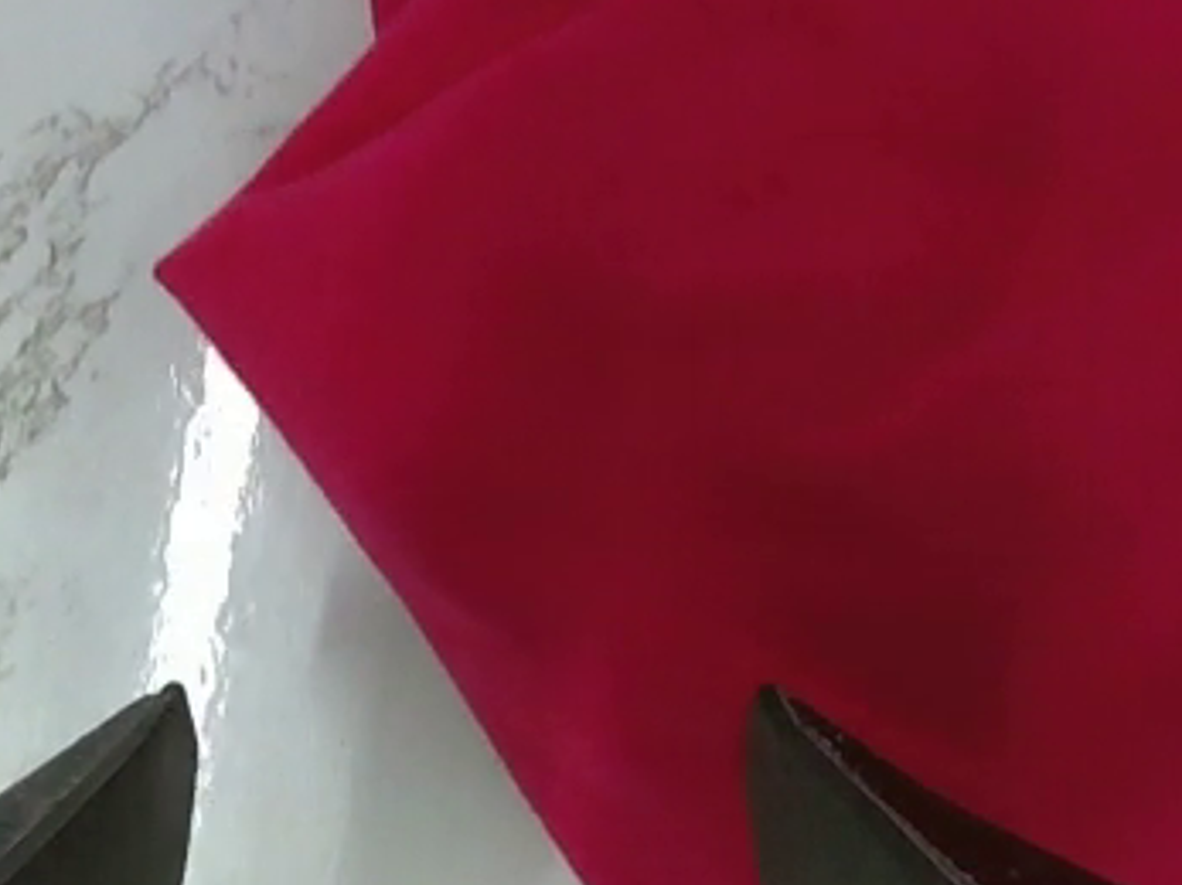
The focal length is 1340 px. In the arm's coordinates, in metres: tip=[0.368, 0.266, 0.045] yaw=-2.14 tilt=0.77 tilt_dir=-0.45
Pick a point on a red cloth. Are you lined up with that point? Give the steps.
Red cloth: at (921, 236)
Spot straight below the gripper: (482, 695)
Gap right in the picture ≈ 0.050 m
Gap up in the picture ≈ 0.054 m
Picture right, in the arm's axes = (cos(yaw), sin(yaw)) = (cos(-2.14), sin(-2.14)) = (-0.539, -0.842)
Picture up, in the arm's axes = (-sin(yaw), cos(yaw)) = (0.842, -0.539)
Move = gap right × picture right + gap up × picture up = 0.050 × (-0.539, -0.842) + 0.054 × (0.842, -0.539) = (0.019, -0.071) m
New position = tip + move = (0.368, 0.266) + (0.019, -0.071) = (0.387, 0.195) m
Distance to move = √(0.019² + (-0.071)²) = 0.073 m
Lined up (within 0.02 m)? 0.073 ≥ 0.02, so no
